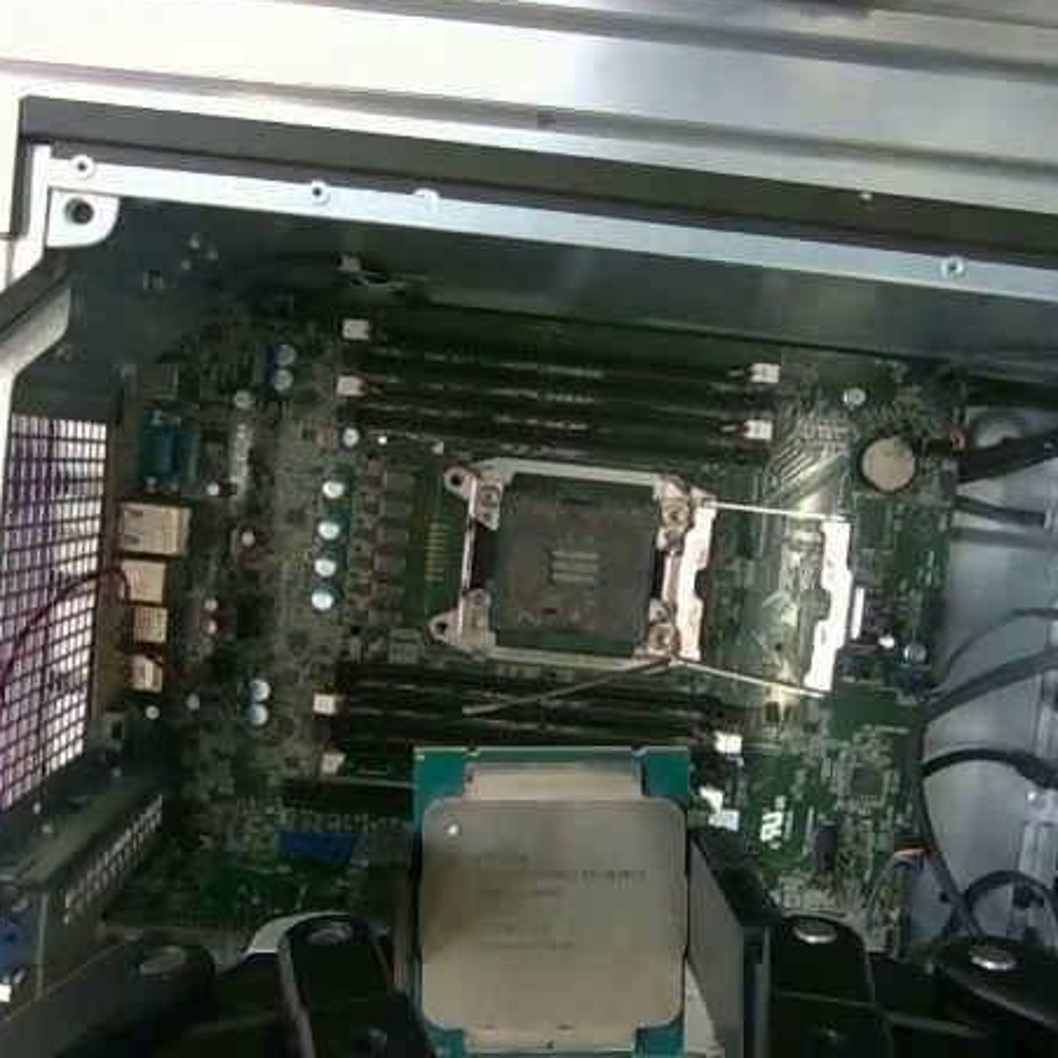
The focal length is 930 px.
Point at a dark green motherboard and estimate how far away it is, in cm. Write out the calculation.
Location: (465, 512)
Endpoints: (168, 612), (937, 623)
Size in the image = √((937 − 168)² + (623 − 612)²) = 769 px
Actual size ≈ 29.4 cm
Distance from the camera = focal length × actual size / size in the image = 930 × 29.4 / 769 = 35.6 cm
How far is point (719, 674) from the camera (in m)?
0.33
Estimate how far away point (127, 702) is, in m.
0.34
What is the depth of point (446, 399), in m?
0.35
